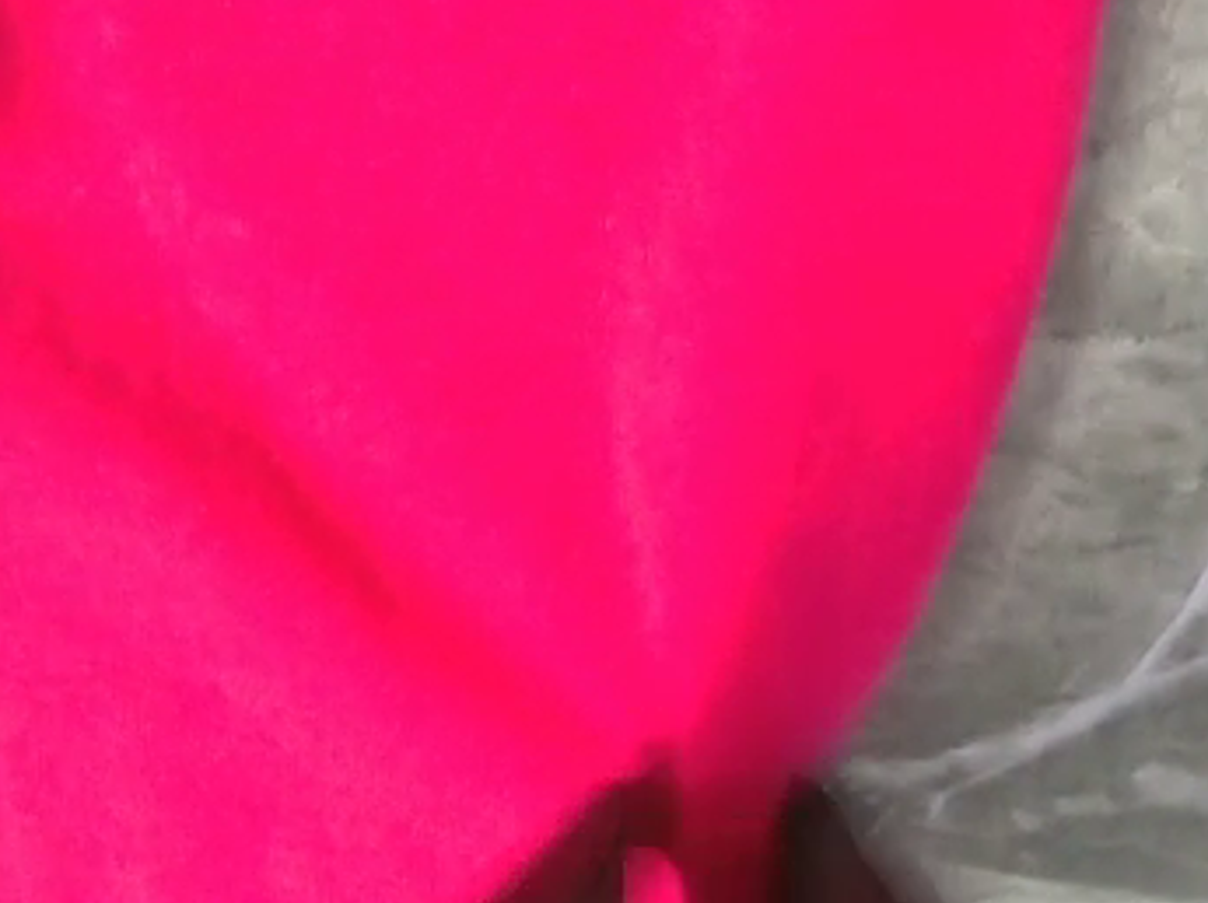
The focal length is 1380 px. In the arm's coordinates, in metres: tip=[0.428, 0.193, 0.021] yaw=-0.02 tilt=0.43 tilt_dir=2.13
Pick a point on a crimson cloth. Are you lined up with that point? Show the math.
Crimson cloth: pixel (323, 337)
Going straight down, the gripper lands at: (717, 814)
Error right in the picture ≈ -0.039 m
Error up in the picture ≈ 0.050 m
Picture right, in the arm's axes = (cos(yaw), sin(yaw)) = (cos(-0.02), sin(-0.02)) = (1.000, -0.020)
Picture up, in the arm's axes = (-sin(yaw), cos(yaw)) = (0.020, 1.000)
Move = error right × picture right + error up × picture up = -0.039 × (1.000, -0.020) + 0.050 × (0.020, 1.000) = (-0.038, 0.051) m
Target = tip + move = (0.428, 0.193) + (-0.038, 0.051) = (0.390, 0.244) m
Distance to move = √((-0.038)² + 0.051²) = 0.064 m
Lined up (within 0.02 m)? 0.064 ≥ 0.02, so no
